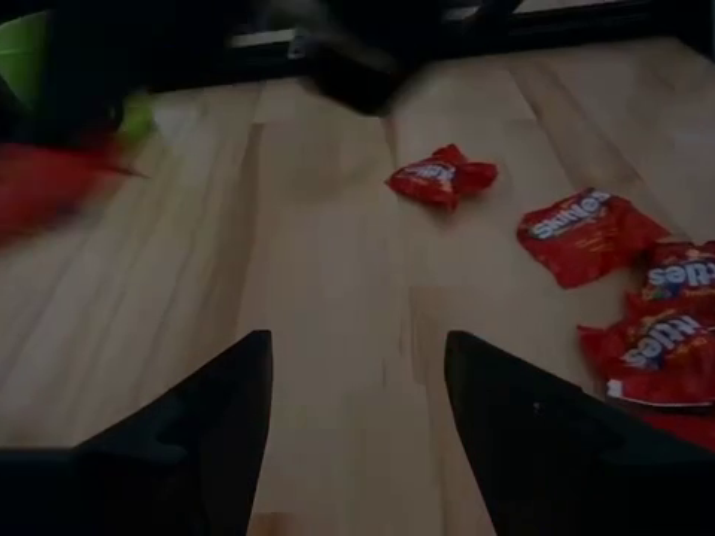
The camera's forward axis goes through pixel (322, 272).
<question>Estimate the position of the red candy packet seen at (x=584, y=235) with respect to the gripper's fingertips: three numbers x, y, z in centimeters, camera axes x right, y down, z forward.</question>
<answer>(15.9, -4.3, 20.0)</answer>
